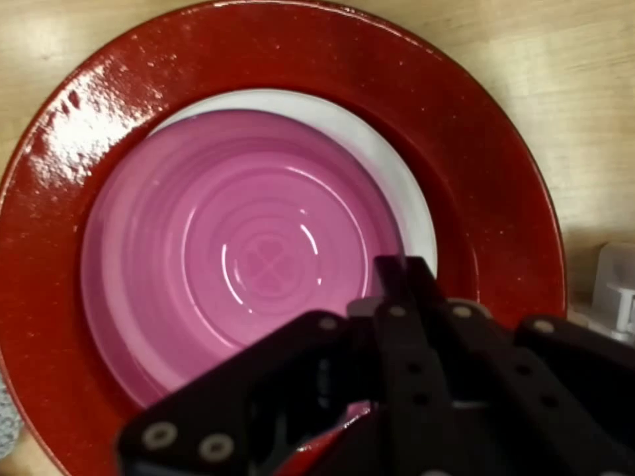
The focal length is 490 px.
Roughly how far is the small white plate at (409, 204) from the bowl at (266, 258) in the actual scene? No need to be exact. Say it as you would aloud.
Seven centimetres
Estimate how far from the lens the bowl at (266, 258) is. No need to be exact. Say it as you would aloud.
Twenty-two centimetres
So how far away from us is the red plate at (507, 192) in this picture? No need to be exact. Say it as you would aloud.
Twenty centimetres
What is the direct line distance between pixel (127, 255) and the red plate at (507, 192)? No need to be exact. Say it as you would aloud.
Seventeen centimetres
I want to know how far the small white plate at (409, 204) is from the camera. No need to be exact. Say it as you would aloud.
Twenty-one centimetres
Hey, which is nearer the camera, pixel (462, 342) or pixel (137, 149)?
Pixel (462, 342)
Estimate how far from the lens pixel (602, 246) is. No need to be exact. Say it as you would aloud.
Twenty-two centimetres
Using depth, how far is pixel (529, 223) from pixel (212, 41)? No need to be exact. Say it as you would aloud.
Fifteen centimetres
